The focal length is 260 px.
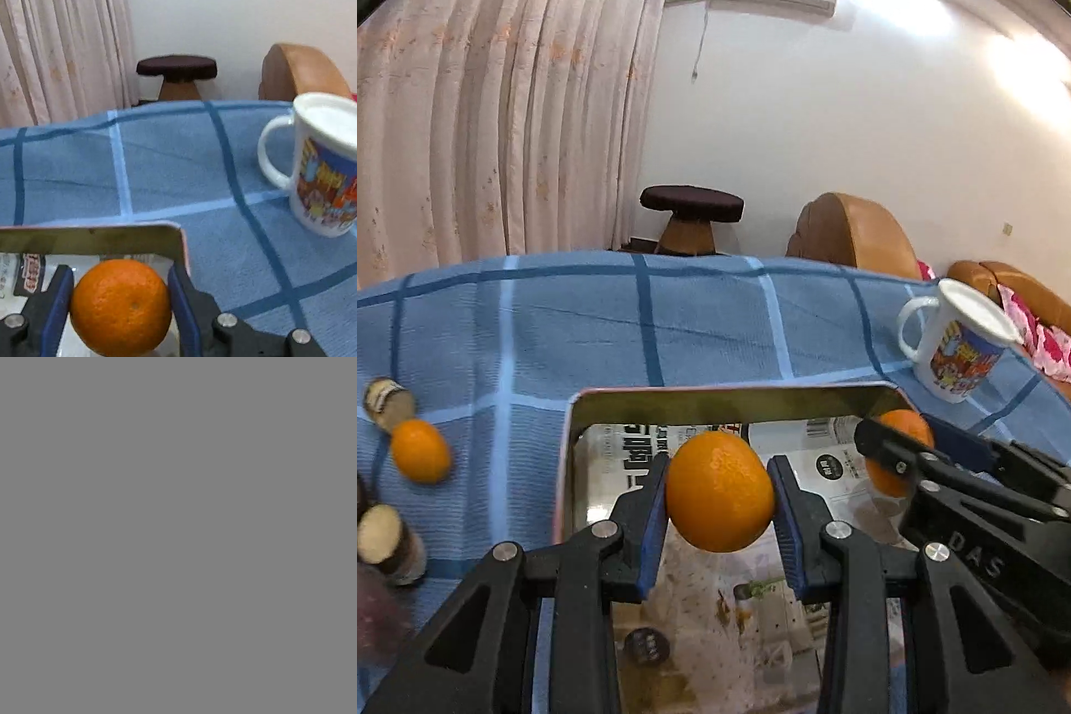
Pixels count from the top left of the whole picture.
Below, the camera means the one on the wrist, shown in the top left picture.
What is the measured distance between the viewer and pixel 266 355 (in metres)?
0.07

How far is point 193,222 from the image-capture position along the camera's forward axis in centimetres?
21.6

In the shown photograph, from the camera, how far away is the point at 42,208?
0.22 m

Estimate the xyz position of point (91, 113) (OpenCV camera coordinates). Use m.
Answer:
(-0.642, -0.510, 1.847)

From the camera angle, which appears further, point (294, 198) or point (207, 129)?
point (207, 129)

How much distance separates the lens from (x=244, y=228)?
20.9 cm

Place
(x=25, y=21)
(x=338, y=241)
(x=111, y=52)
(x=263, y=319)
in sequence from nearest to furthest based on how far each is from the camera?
(x=263, y=319), (x=338, y=241), (x=25, y=21), (x=111, y=52)

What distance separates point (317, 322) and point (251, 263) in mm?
68

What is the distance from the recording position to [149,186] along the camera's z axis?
0.23m

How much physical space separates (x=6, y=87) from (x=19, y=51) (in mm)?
229

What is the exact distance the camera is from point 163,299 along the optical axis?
4.01 inches

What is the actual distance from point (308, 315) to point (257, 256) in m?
0.06

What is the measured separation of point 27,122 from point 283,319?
4.676 ft

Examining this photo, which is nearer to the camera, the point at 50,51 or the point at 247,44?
the point at 50,51

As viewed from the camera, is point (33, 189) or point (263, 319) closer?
point (263, 319)

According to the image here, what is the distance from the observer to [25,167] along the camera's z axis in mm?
228

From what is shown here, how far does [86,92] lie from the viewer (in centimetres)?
176.1

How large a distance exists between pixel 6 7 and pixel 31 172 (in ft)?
4.38

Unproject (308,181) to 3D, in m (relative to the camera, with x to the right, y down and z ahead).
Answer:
(0.105, -0.001, 0.189)

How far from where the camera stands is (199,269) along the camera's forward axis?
0.18m

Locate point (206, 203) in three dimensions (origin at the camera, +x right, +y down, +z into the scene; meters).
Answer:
(0.025, 0.022, 0.233)

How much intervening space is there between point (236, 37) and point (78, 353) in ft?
7.88

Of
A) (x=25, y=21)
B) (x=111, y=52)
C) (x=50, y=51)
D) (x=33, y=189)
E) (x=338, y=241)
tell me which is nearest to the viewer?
(x=338, y=241)
